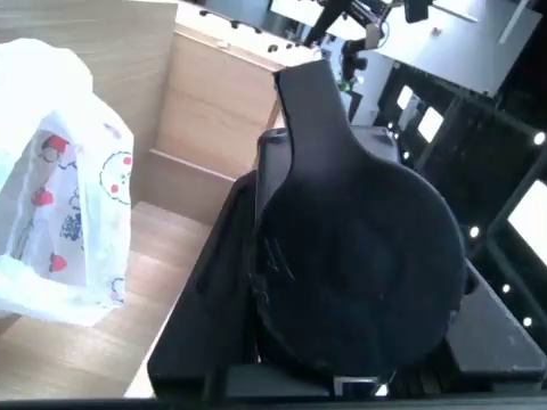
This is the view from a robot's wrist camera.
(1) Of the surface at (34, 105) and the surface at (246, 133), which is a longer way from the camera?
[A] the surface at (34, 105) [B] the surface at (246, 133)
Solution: B
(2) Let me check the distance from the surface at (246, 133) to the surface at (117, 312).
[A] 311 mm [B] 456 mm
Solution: B
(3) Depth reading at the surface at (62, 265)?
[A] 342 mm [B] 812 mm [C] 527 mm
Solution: C
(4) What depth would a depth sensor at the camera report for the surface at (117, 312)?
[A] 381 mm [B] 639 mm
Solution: B
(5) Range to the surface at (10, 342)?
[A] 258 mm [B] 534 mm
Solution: B
